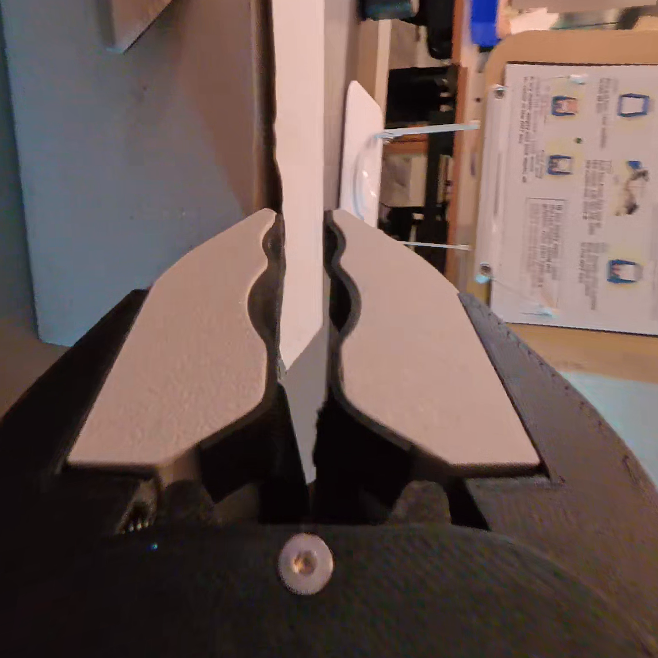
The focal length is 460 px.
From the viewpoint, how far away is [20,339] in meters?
0.182

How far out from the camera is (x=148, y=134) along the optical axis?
138mm

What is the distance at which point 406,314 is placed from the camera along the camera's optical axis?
9.1 centimetres

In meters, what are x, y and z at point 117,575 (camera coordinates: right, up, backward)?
(-0.022, -0.025, -0.053)

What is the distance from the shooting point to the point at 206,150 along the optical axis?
133 millimetres

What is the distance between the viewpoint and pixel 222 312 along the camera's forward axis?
0.294ft

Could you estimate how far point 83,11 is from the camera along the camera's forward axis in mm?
129

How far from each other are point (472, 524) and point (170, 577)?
3.7 cm

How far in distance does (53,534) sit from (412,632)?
1.66 inches

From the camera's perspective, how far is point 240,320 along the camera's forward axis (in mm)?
88

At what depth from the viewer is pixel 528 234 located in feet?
1.666

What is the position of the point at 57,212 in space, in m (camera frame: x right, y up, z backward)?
(-0.101, 0.044, -0.161)

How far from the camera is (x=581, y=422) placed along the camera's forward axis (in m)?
0.076

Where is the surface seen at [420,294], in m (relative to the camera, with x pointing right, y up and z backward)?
(0.018, 0.008, -0.096)

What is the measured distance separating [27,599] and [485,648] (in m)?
0.045

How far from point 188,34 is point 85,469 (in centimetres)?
11.9
